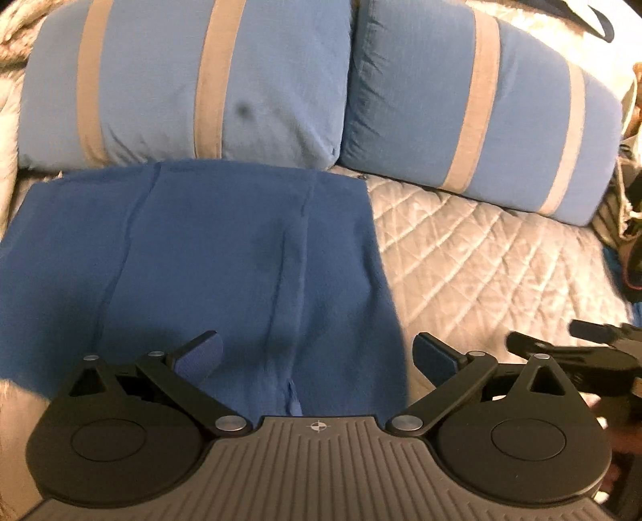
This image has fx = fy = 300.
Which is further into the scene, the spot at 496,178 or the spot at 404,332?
The spot at 496,178.
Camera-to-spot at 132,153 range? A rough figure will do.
Approx. 14 inches.
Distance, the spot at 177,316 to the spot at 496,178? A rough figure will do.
Approx. 19 inches.
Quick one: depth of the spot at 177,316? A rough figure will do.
Approx. 8 inches.
